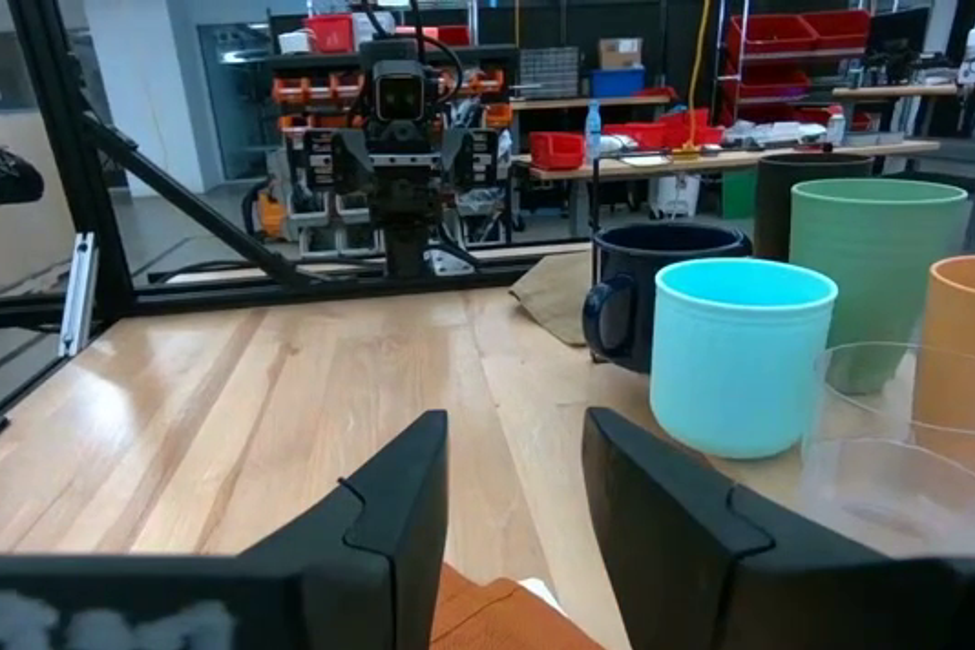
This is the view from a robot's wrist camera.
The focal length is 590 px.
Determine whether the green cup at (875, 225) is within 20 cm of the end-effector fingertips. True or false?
False.
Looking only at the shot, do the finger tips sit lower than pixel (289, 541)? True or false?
False.
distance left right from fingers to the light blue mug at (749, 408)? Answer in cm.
13.4 to the right
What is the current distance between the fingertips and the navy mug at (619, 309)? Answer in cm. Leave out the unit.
30.9
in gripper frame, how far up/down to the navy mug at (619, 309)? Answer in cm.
7.1 down
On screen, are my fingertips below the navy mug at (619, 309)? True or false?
True.
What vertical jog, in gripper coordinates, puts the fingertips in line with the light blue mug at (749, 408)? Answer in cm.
8.2 down
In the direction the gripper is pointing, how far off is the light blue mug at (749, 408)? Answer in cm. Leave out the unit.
16.3
